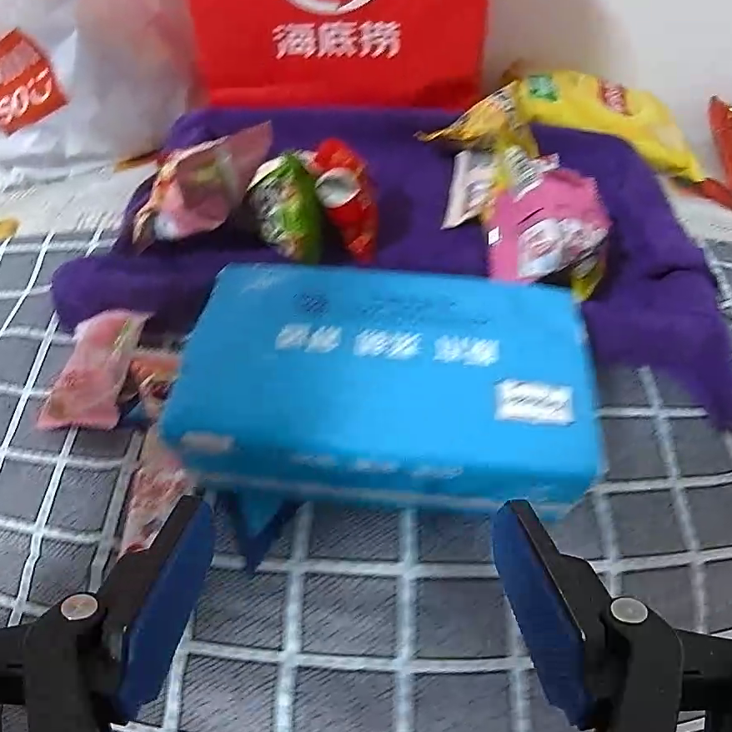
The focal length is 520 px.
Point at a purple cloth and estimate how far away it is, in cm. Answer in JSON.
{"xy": [656, 313], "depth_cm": 21.6}
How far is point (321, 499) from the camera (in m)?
0.199
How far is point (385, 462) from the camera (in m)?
0.165
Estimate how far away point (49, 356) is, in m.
0.263
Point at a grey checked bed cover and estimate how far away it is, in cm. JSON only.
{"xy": [350, 724], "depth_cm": 15.0}
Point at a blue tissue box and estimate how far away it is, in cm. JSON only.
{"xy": [345, 384], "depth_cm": 17.5}
